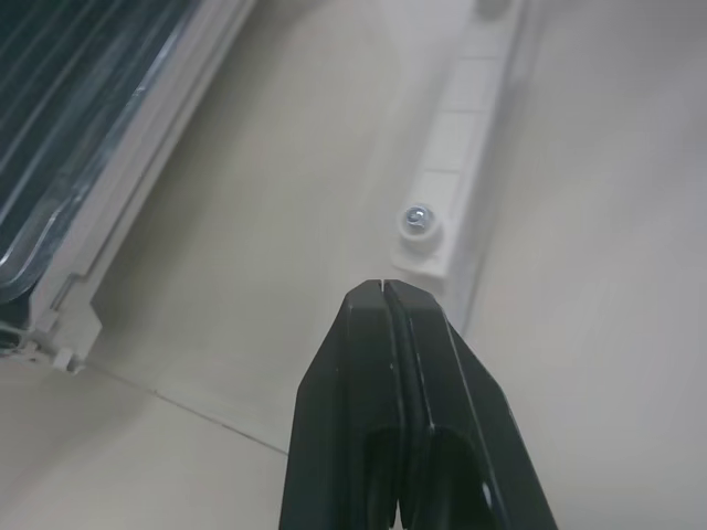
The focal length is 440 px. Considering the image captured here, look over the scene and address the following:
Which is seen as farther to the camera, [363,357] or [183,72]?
[183,72]

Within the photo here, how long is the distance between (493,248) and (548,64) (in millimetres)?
97

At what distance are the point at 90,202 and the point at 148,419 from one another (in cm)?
9.3

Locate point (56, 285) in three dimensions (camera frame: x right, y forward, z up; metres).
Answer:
(-0.109, 0.158, -0.007)

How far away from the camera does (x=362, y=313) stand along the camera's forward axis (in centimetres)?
7.5

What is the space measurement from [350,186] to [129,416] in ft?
0.462

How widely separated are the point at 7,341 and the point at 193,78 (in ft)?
0.436

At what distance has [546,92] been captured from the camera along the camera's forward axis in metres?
0.191

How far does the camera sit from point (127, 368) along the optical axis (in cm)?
19.4

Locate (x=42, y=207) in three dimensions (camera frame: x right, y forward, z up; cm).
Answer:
(-12.4, 17.2, 2.4)

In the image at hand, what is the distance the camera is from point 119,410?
7.41 inches

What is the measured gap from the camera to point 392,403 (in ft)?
0.200

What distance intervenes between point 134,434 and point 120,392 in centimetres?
2.0

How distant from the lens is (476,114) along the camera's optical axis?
7.09 inches

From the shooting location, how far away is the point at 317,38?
251 mm

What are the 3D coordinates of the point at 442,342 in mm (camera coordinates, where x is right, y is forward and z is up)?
(14, 69, -12)

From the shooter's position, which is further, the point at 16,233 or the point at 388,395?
the point at 16,233

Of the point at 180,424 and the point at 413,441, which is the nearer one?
the point at 413,441

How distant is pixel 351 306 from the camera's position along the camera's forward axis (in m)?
0.078

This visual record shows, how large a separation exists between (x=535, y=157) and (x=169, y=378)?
0.596 ft

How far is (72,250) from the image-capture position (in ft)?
0.536
